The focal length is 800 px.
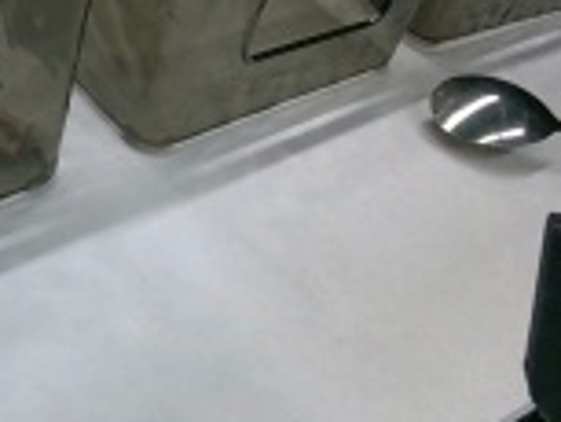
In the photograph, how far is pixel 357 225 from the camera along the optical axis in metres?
0.285

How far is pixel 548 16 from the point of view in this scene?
47.0 cm

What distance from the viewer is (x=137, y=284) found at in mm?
233

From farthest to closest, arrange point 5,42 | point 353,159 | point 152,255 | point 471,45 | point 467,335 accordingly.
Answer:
point 471,45 > point 353,159 > point 467,335 > point 152,255 > point 5,42

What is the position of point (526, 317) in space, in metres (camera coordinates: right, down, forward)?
(0.081, 0.036, 0.280)

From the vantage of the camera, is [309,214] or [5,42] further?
[309,214]

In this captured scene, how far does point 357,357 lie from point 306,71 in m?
0.124

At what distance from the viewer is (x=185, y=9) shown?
0.775ft

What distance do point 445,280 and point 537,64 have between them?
0.612 feet

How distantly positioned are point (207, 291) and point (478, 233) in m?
0.116

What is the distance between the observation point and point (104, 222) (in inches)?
9.70

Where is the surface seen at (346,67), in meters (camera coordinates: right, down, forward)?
(0.026, -0.060, 0.339)

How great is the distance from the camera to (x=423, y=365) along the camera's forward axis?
249 mm

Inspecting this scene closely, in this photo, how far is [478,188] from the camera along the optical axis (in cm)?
32.5

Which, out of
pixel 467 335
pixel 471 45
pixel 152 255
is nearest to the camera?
pixel 152 255

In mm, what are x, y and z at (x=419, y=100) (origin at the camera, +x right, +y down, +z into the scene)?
(60, -48, 360)

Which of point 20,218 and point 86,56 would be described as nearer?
point 20,218

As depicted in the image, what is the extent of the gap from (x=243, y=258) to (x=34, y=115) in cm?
8.0

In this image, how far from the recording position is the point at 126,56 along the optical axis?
25.9 cm

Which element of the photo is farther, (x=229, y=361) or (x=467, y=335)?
(x=467, y=335)

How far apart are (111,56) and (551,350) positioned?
19.9 cm

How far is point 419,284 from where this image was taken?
274 millimetres

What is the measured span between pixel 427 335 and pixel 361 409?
0.041m
